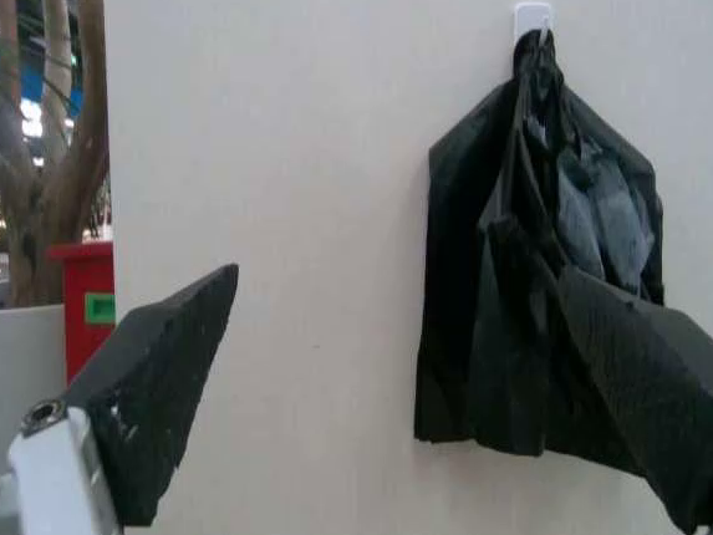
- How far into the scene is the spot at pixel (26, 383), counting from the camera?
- About 729 mm.
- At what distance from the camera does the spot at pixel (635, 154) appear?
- About 497 mm.
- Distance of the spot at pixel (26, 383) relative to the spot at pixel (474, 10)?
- About 871 mm.
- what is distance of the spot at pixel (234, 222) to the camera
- About 546 mm.
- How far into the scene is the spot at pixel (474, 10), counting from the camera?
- About 534 mm.
